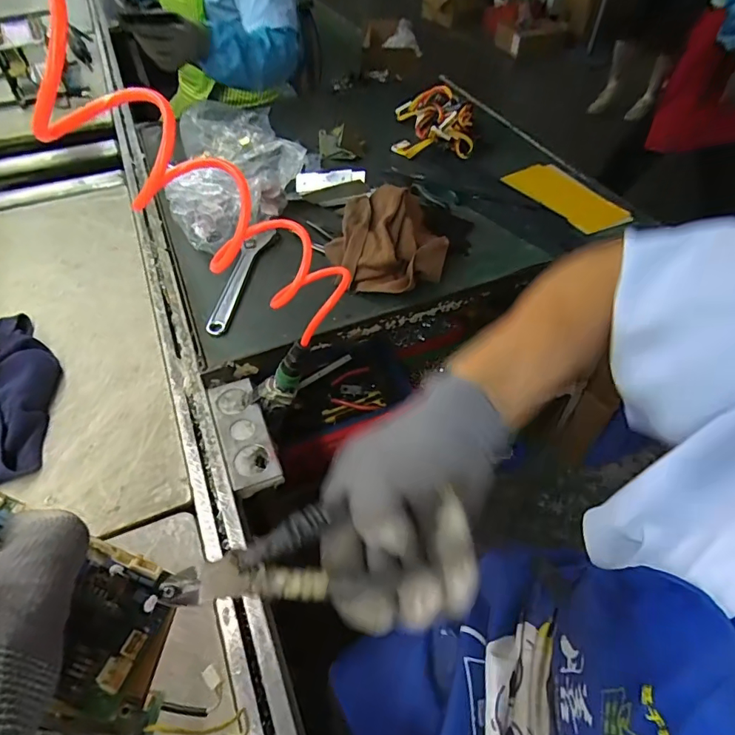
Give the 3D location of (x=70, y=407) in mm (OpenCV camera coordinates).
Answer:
(-370, 50, 588)

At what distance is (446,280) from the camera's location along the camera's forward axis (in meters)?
0.71

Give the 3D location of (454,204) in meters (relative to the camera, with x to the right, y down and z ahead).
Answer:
(0.158, -0.296, 0.858)

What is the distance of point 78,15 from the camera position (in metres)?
1.54

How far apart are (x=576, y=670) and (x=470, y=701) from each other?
0.14m

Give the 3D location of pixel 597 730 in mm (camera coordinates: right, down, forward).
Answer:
(147, 232, 300)

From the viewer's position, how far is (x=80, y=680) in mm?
201

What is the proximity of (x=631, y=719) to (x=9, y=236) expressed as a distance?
1037 millimetres

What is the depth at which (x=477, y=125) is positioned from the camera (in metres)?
1.02

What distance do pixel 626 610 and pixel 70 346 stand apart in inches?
27.47

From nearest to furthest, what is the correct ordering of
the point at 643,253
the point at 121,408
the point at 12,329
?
the point at 643,253 → the point at 121,408 → the point at 12,329

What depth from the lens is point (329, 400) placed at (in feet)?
3.07

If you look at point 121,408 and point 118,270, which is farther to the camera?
point 118,270

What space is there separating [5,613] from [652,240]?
41.5 centimetres

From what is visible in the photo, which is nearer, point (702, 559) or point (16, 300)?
point (702, 559)

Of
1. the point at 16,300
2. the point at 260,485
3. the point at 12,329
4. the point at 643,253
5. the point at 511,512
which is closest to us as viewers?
the point at 643,253

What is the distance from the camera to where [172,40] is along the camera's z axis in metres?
0.94

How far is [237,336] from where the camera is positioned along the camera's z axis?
2.161 ft

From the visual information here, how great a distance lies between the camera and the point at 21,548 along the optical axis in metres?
0.17

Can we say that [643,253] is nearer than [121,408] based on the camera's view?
Yes

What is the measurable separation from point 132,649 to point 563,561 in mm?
446

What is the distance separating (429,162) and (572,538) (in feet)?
3.19

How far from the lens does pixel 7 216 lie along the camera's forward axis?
854 millimetres
